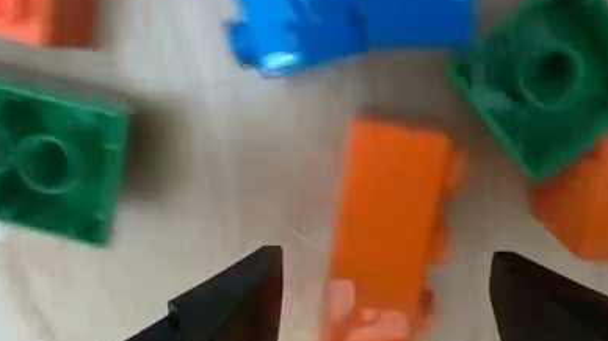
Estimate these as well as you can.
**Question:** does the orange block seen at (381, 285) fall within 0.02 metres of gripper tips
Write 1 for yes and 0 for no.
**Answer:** 1

